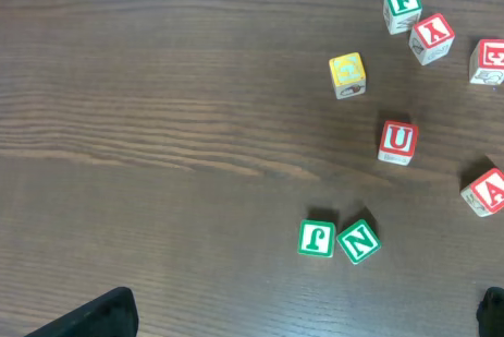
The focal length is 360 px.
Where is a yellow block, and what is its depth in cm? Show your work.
Location: (346, 64)
Edges: (332, 73), (362, 65)
Span in the image = √((362 − 332)² + (73 − 65)²) = 31 px
True span ≈ 2.9 cm
Distance from the camera = focal length × true span ÷ span in the image = 360 × 2.9 ÷ 31 = 33.7 cm
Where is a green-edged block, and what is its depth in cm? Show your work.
Location: (358, 241)
Edges: (348, 227), (368, 256)
Span in the image = √((368 − 348)² + (256 − 227)²) = 35 px
True span ≈ 3.0 cm
Distance from the camera = focal length × true span ÷ span in the image = 360 × 3.0 ÷ 35 = 30.9 cm
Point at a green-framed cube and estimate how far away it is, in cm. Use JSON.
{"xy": [396, 12], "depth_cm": 34.9}
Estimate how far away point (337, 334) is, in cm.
32.4
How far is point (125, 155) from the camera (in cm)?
39.4
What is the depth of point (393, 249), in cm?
33.2
